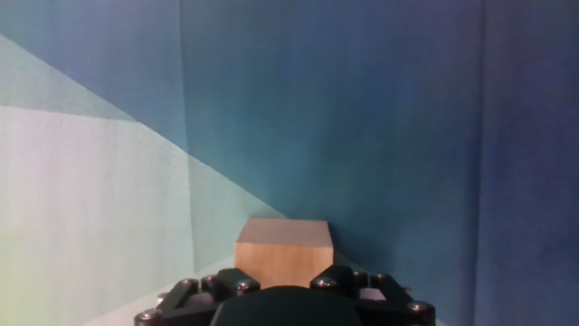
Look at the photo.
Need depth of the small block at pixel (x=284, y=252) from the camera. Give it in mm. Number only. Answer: 208
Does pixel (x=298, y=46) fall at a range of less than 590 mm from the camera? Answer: yes
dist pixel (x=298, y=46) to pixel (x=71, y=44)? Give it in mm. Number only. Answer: 156
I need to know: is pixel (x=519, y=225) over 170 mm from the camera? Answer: yes
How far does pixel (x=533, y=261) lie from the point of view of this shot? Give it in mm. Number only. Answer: 291
